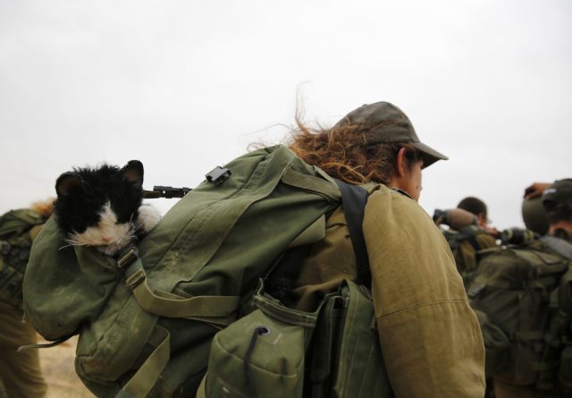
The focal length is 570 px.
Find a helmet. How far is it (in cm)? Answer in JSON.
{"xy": [534, 215], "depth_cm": 274.2}
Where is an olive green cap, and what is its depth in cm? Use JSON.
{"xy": [390, 128], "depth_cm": 145.3}
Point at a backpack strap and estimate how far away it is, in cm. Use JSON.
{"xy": [172, 301], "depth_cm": 111.5}
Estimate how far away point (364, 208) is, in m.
1.24
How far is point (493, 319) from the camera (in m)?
2.30
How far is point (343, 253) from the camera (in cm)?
122.9
